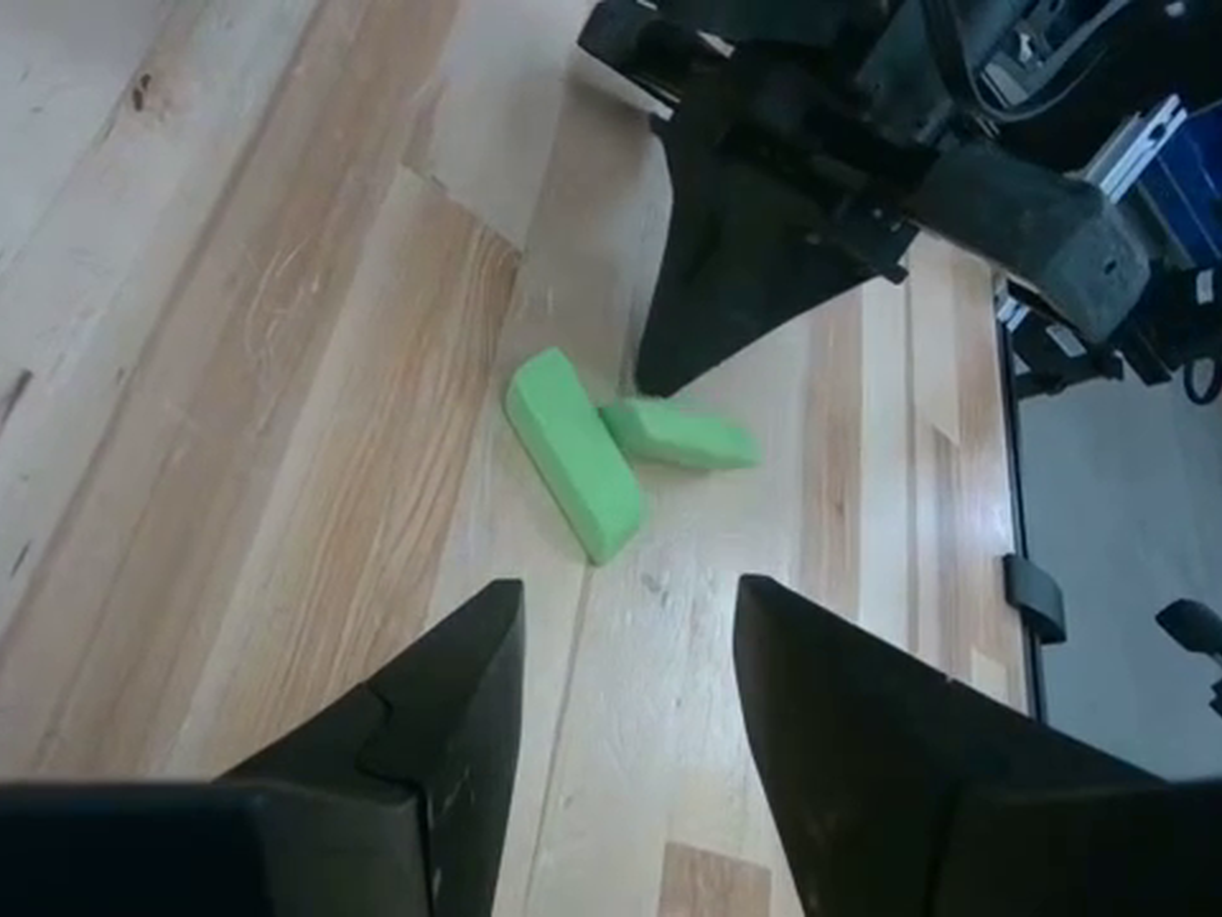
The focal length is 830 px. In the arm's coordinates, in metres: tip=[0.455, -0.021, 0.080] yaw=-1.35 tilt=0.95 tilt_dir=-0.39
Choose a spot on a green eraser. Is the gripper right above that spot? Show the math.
Green eraser: at (553, 419)
Where the gripper would land: (342, 684)
Offset right in the image ≈ 0.048 m
Offset up in the image ≈ 0.072 m
Image right, in the arm's axes = (cos(yaw), sin(yaw)) = (cos(-1.35), sin(-1.35)) = (0.219, -0.976)
Image up, in the arm's axes = (-sin(yaw), cos(yaw)) = (0.976, 0.219)
Move = offset right × image right + offset up × image up = 0.048 × (0.219, -0.976) + 0.072 × (0.976, 0.219) = (0.081, -0.031) m
New position = tip + move = (0.455, -0.021) + (0.081, -0.031) = (0.536, -0.052) m
Length of the move = √(0.081² + (-0.031)²) = 0.087 m
Lined up (within 0.02 m)? 0.087 ≥ 0.02, so no
